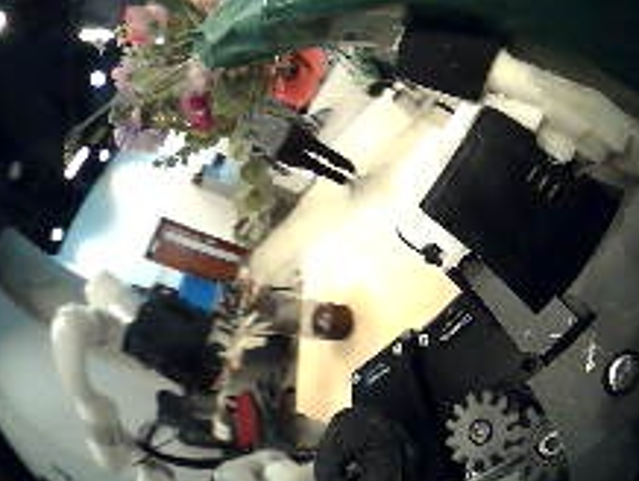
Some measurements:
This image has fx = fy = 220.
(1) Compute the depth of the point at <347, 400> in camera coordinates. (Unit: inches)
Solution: 24.0 inches
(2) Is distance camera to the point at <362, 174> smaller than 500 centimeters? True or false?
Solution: True
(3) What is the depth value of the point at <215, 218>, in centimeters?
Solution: 429.9 centimeters
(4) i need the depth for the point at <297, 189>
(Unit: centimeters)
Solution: 324.9 centimeters
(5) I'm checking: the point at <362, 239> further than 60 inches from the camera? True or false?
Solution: False
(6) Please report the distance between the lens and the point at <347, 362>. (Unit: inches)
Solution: 26.1 inches
